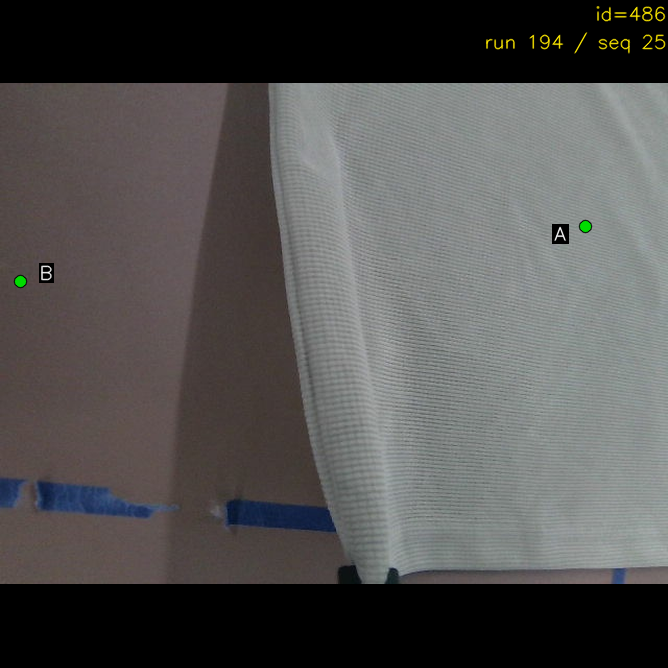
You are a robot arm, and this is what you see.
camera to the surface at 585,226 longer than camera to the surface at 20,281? yes
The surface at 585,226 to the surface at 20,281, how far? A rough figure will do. 277mm
